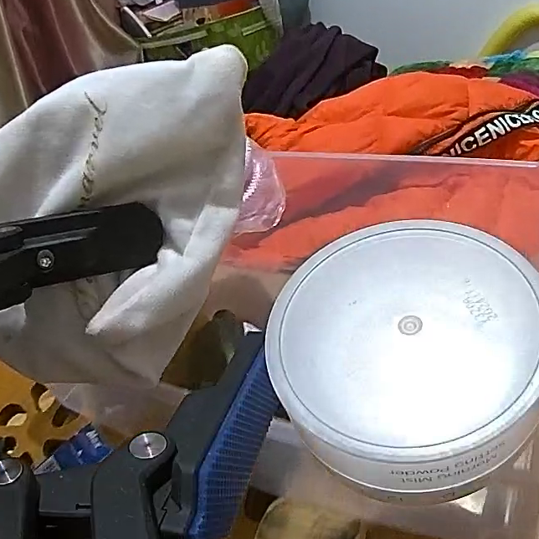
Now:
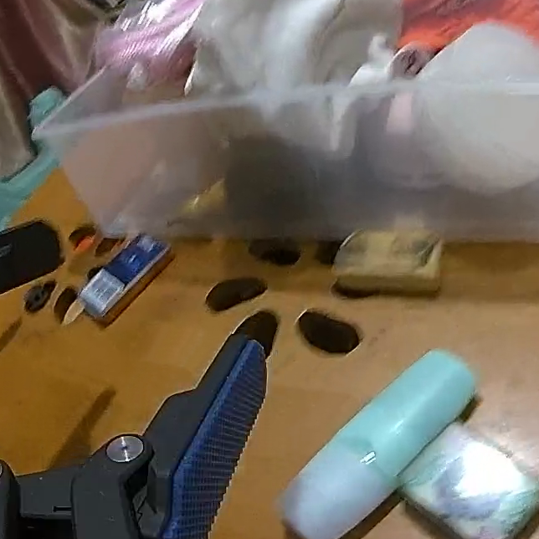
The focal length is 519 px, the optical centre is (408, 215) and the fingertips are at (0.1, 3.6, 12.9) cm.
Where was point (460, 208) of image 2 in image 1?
[389, 504]
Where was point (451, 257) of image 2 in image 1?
out of view
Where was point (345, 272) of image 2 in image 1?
out of view
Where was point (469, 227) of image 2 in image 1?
[397, 518]
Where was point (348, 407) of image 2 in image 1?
out of view
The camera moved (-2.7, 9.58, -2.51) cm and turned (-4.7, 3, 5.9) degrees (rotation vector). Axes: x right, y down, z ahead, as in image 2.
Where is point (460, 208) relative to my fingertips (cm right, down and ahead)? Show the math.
In image 1: (389, 504)
Lens distortion: too large to triangulate
Estimated depth ≈ 19.6 cm
Right of the camera = (x − centre x) × depth / focal length = (460 − 408) × 19.6 / 519 = 2.0 cm
Down from the camera = (y − centre y) × depth / focal length = (208 − 215) × 19.6 / 519 = -0.3 cm
From the fingertips = (right, down, depth) − fingertips = (2.0, -0.3, 19.6) − (0.1, 3.6, 12.9) = (1.9, -3.9, 6.7) cm
Is that point where the fingertips would close? no
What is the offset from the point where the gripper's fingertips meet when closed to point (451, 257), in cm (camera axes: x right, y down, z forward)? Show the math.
In image 1: out of view, so can't triangulate
Estimated depth ≈ 20.7 cm
Right of the camera = (x − centre x) × depth / focal length = (451 − 408) × 20.7 / 519 = 1.7 cm
Down from the camera = (y − centre y) × depth / focal length = (257 − 215) × 20.7 / 519 = 1.7 cm
From the fingertips = (right, down, depth) − fingertips = (1.7, 1.7, 20.7) − (0.1, 3.6, 12.9) = (1.6, -1.9, 7.8) cm
Is that point where the fingertips would close? no
